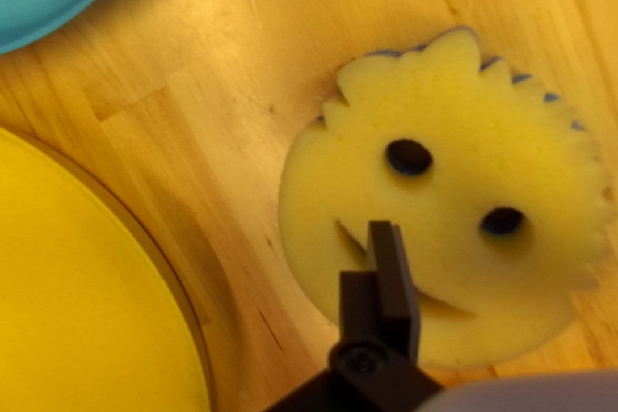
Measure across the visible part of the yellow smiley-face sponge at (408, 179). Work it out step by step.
Physical size ≈ 9.5 cm
Opposite edges: (316, 120), (579, 289)
Apparent size = sqrt((579 - 316)^2 + (289 - 120)^2) = 313 px
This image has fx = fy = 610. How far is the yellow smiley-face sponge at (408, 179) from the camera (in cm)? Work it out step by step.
Depth = focal length * physical size / apparent size = 610 * 9.5 / 313 = 18.5 cm
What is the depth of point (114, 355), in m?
0.281
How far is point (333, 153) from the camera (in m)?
0.187
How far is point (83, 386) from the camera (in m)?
0.293
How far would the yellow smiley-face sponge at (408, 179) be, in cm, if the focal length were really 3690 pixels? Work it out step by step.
Depth = focal length * physical size / apparent size = 3690 * 9.5 / 313 = 112.0 cm
